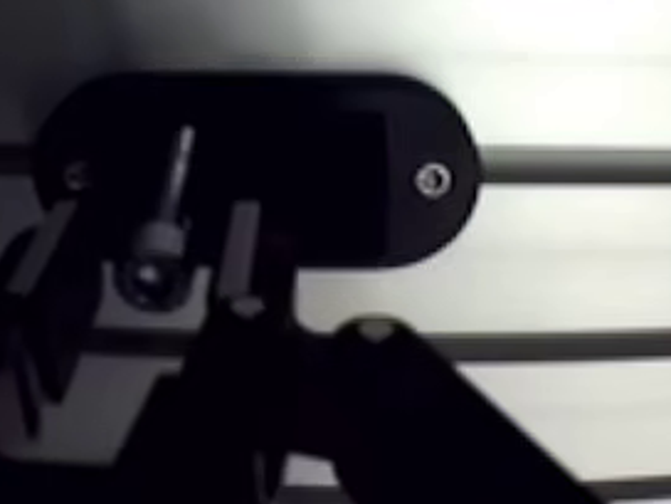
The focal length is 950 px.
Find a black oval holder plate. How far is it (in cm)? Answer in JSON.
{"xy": [316, 144], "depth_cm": 20.8}
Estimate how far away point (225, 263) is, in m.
0.15
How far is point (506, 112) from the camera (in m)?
0.22
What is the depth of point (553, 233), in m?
0.23
